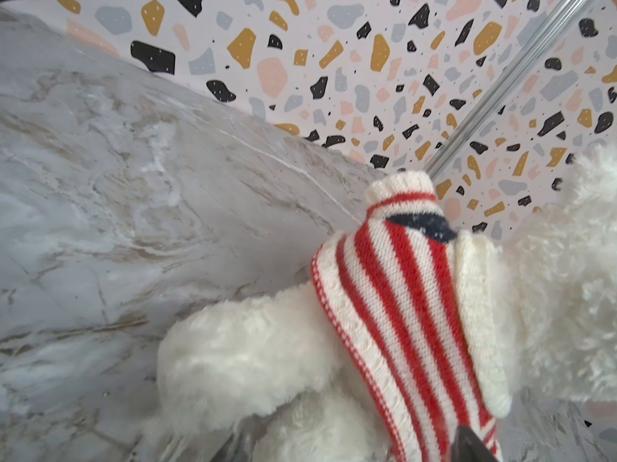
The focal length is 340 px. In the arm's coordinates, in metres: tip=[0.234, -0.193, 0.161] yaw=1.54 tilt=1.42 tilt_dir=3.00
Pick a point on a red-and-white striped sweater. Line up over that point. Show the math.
Red-and-white striped sweater: at (400, 323)
Going straight down, the gripper lands: below the image
Error right in the image ≈ 0.039 m
Error up in the image ≈ 0.073 m
Image right, in the arm's axes = (cos(yaw), sin(yaw)) = (cos(1.54), sin(1.54)) = (0.031, 1.000)
Image up, in the arm's axes = (-sin(yaw), cos(yaw)) = (-1.000, 0.031)
Move = error right × image right + error up × image up = 0.039 × (0.031, 1.000) + 0.073 × (-1.000, 0.031) = (-0.072, 0.041) m
Goal = tip + move = (0.234, -0.193) + (-0.072, 0.041) = (0.162, -0.152) m
Distance to move = √((-0.072)² + 0.041²) = 0.083 m
Lined up to begin with (within 0.02 m)? 0.083 ≥ 0.02, so no
